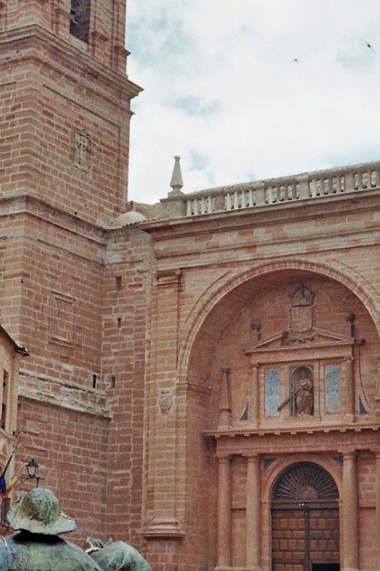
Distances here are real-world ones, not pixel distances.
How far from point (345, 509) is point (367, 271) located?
258 inches

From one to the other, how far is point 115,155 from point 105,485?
10.9 m

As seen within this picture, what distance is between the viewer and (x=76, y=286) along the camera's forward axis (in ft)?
131

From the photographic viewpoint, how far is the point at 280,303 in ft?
127

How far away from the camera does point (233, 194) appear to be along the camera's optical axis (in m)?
38.6

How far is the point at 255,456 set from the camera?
1496 inches

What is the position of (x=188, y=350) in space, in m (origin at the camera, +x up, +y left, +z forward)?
(-1.88, 0.05, 37.93)

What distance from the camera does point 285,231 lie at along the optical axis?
37.4 m

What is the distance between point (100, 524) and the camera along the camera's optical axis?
39.3 meters

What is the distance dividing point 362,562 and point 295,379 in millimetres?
5769

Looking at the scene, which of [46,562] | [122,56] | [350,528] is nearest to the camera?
[46,562]

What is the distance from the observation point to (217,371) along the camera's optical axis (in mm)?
39245

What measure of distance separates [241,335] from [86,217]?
20.5 feet

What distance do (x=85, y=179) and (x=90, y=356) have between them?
18.6 feet

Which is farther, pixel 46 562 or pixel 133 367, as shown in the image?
pixel 133 367

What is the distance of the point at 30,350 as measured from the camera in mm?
38003

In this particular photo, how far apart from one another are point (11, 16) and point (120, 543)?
113 ft

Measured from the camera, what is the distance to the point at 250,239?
1492 inches

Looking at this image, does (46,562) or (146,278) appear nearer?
(46,562)

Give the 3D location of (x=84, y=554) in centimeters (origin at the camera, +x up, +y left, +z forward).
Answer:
(-147, 58, 708)

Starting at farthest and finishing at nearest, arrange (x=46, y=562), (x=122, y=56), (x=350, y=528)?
(x=122, y=56) > (x=350, y=528) > (x=46, y=562)

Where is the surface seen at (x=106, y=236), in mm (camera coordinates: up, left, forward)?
(1555, 2660, 41404)
